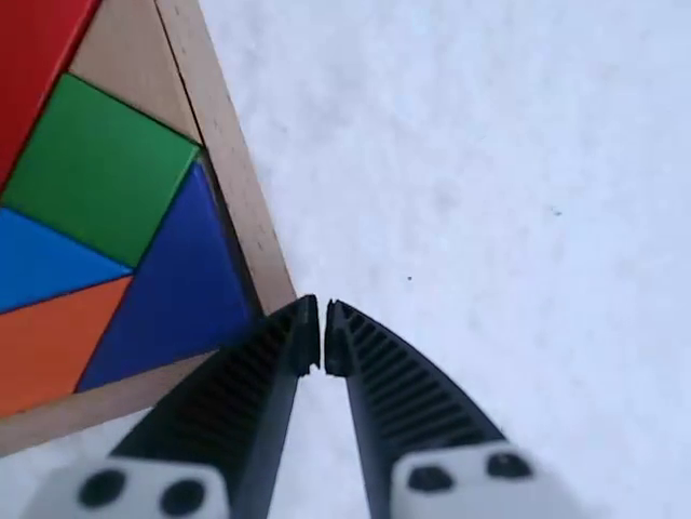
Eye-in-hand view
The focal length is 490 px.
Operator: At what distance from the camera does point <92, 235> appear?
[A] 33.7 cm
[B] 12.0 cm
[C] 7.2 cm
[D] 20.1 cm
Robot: [B]
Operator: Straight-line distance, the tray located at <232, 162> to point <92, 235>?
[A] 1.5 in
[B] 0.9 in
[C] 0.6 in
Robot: [A]
